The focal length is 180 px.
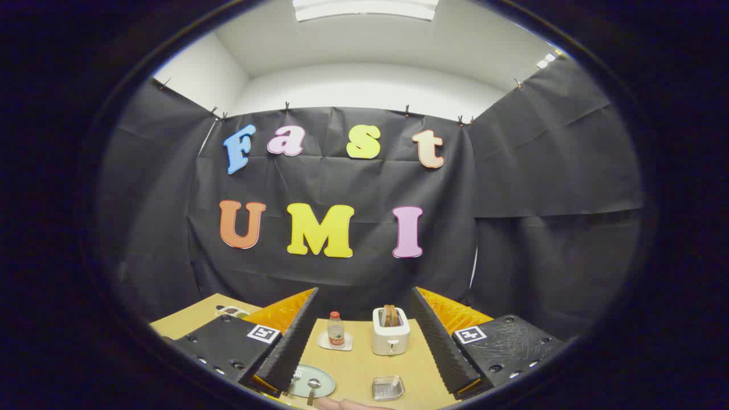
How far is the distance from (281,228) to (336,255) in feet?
1.105

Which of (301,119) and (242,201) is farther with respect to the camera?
(301,119)

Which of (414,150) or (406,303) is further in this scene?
(414,150)

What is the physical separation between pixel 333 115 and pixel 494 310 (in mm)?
1562

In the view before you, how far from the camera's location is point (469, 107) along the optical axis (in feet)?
3.498

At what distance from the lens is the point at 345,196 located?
3.061ft

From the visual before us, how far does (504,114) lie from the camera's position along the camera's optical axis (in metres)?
0.644

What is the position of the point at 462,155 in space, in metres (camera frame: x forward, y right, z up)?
(0.969, 0.561, 0.375)

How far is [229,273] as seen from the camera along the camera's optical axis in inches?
31.17

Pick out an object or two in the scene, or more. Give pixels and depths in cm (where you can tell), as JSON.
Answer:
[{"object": "white toaster", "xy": [390, 331], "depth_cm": 46.8}, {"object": "counter", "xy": [359, 364]}, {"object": "white coaster", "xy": [348, 345], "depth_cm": 52.7}]

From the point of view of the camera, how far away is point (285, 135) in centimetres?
95.9

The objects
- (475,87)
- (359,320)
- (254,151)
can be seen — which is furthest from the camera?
(475,87)

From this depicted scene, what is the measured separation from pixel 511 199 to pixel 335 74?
1568mm

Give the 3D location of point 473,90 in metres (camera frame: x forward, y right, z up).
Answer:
(1.051, 0.903, 1.185)

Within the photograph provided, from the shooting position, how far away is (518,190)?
62.0 centimetres

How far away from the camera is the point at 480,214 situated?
2.886 feet

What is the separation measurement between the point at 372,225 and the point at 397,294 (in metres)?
0.459

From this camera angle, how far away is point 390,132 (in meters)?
1.002
